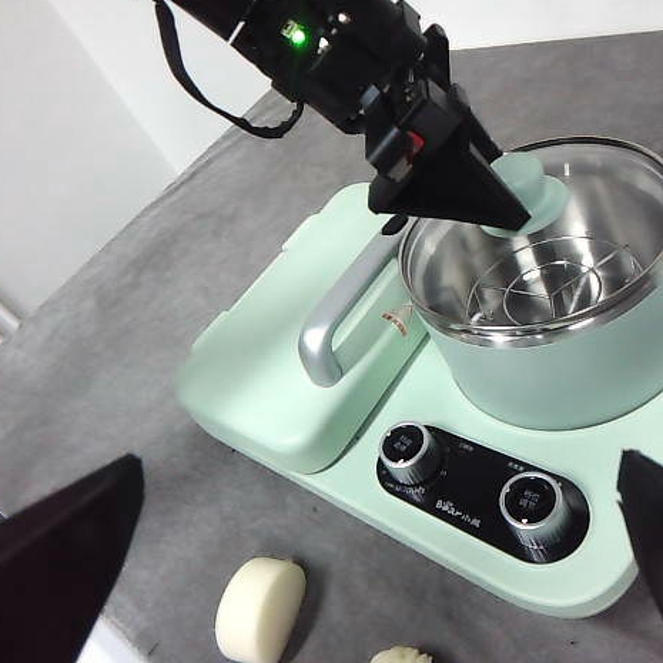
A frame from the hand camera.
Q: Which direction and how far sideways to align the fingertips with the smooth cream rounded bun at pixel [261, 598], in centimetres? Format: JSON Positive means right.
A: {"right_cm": -7.2}
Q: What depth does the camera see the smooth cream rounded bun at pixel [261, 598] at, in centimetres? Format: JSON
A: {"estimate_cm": 39.5}
